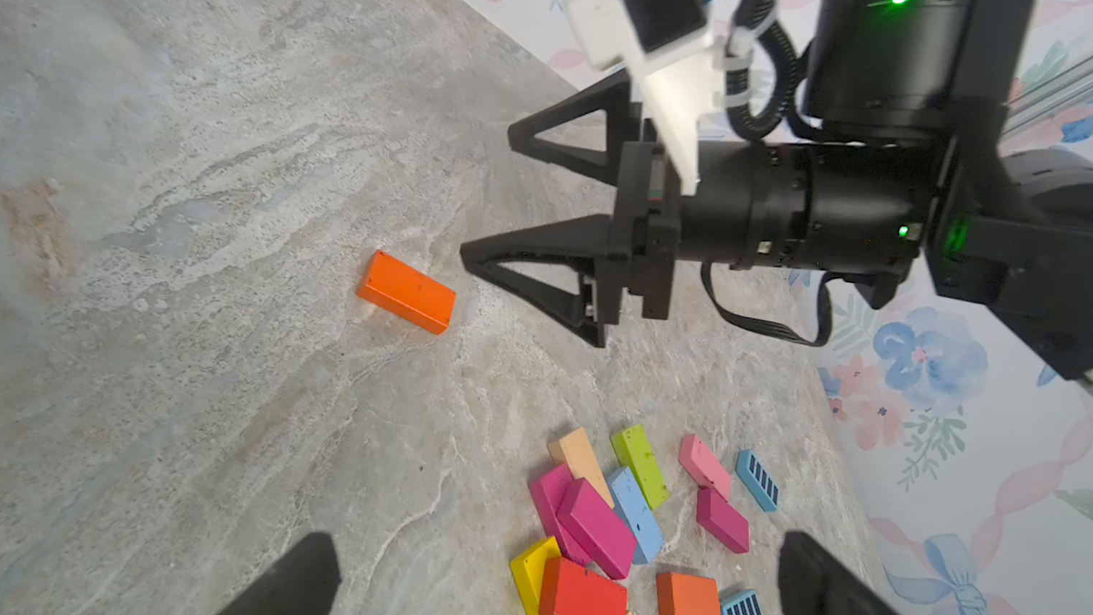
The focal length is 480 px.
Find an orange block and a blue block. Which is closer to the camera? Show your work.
Orange block: pixel (394, 284), depth ~ 31.3 cm
Blue block: pixel (630, 504), depth ~ 37.5 cm
Depths: 31.3 < 37.5
Answer: orange block
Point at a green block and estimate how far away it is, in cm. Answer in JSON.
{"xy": [630, 443], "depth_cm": 40.3}
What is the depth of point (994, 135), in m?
0.184
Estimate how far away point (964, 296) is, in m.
0.192
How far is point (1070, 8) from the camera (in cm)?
60.9
